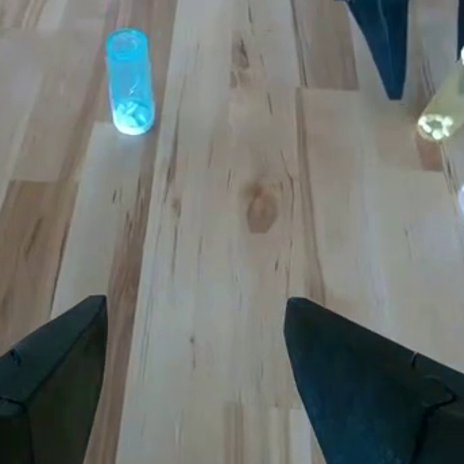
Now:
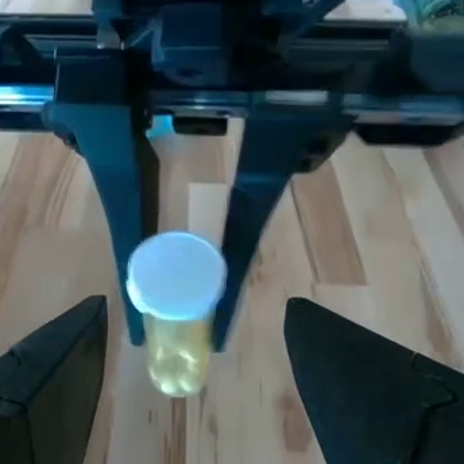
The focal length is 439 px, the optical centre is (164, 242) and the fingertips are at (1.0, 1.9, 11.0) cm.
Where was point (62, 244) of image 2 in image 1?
[40, 44]
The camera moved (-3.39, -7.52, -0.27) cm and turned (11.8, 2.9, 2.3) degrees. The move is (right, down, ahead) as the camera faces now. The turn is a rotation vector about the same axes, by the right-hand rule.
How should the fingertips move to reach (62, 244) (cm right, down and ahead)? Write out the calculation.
In image 1: (40, 44)
Lens distortion: small
Without the rotation = (40, 44) rotated by (-11.8, -2.9, -2.3) degrees = (19, 148)
Shift in y = 148 - 244 = -96 px
Pixels from centre = 148 - 242 = -94 px
Depth = (focal length · move down - pixels from centre · move ahead) / shift = (439 · (-7.52) - (-94) · (-0.27)) / (-96) = (-3301.28 - 25.38) / (-96) = -3326.66 / (-96) = 34.7 cm
Right of the camera = (x - centre x) · depth / focal length = (62 - 164) · 34.7 / 439 = -8.1 cm
Down from the camera = (y - centre y) · depth / focal length = (244 - 242) · 34.7 / 439 = 0.2 cm
Offset = (right, down, depth) - fingertips = (-8.1, 0.2, 34.7) - (1.0, 1.9, 11.0) = (-9.1, -1.7, 23.7) cm
Would the fingertips close on that exact spot? no
